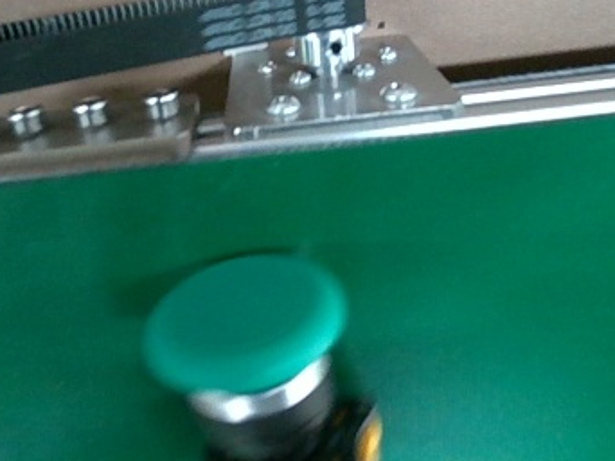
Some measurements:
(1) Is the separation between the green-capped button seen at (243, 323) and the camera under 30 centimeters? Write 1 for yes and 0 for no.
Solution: 1
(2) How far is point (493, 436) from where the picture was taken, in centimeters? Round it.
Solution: 18 centimeters.
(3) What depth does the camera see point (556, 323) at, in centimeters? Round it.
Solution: 17 centimeters.
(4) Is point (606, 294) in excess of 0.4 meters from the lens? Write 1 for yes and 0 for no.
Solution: 0
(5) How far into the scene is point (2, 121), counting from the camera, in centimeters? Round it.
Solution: 15 centimeters.
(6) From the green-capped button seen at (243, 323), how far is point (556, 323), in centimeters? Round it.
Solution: 7 centimeters.
